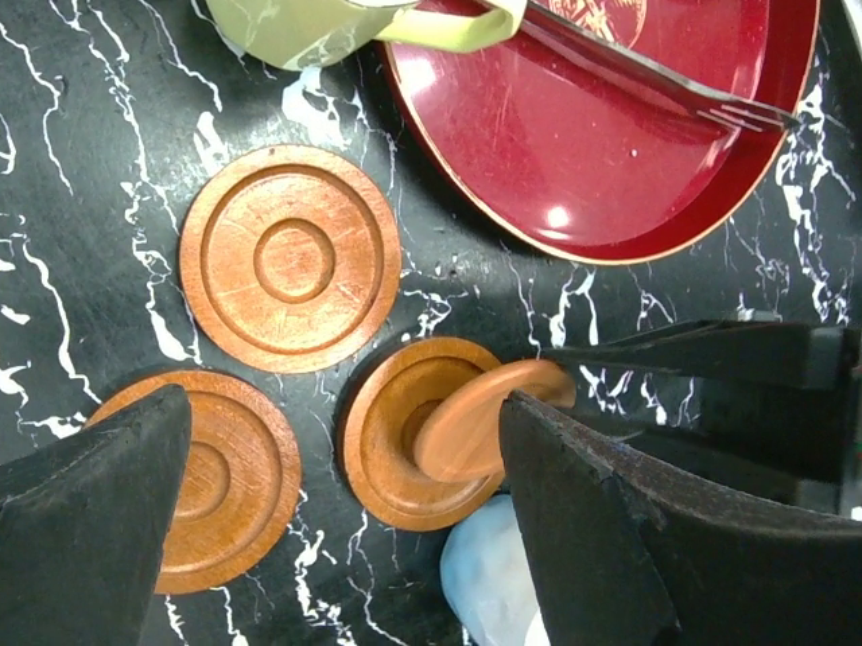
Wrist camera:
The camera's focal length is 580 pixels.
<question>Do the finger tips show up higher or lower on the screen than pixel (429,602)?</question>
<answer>higher</answer>
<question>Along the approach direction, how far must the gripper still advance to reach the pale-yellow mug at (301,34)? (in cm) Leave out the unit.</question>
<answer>13.0</answer>
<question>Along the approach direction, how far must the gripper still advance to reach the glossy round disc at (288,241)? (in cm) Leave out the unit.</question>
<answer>13.1</answer>
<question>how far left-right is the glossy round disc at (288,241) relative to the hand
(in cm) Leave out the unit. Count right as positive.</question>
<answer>-2.8</answer>
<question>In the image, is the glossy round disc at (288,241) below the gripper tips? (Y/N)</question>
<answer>N</answer>
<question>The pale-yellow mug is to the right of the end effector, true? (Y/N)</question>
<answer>N</answer>
